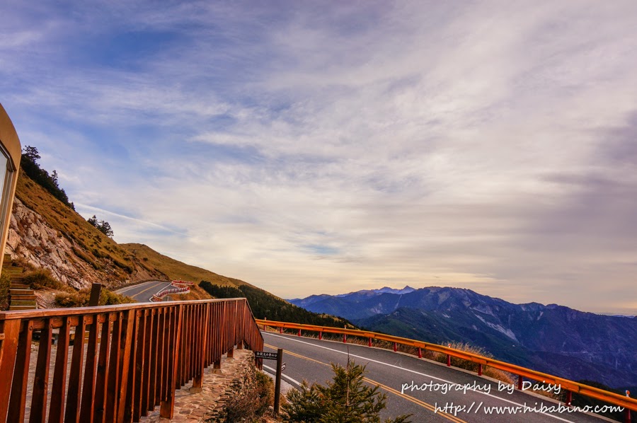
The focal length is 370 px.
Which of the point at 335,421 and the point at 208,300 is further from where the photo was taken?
the point at 208,300

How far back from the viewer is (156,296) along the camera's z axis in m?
32.9

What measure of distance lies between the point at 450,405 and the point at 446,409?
0.37 m

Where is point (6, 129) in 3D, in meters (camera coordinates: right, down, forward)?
(-3.34, -0.88, 3.96)

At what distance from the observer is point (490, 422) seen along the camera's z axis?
9.74 m

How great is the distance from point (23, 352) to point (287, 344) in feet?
66.7

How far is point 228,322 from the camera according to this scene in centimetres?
1009

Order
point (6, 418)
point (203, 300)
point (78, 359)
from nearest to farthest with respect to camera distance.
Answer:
1. point (6, 418)
2. point (78, 359)
3. point (203, 300)

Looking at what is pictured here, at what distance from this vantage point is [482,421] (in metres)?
9.87

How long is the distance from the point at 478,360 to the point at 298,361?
7669 mm

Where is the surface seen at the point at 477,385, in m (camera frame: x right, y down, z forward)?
(5.78, 6.35, 13.45)

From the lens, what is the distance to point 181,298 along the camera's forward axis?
1492 inches

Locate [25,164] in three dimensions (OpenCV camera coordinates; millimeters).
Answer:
(-56427, -9053, 71062)

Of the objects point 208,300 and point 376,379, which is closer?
point 208,300

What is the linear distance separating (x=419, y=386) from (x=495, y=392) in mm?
2558

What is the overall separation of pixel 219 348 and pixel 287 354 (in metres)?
10.5

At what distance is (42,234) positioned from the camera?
35.4 meters

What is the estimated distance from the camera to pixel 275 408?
422 inches

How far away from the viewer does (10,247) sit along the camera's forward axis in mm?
27328

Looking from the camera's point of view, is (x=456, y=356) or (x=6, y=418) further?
(x=456, y=356)

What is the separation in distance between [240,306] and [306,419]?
545cm

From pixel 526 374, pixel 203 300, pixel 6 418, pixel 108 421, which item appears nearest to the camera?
pixel 6 418

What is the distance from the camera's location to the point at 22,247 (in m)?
29.2
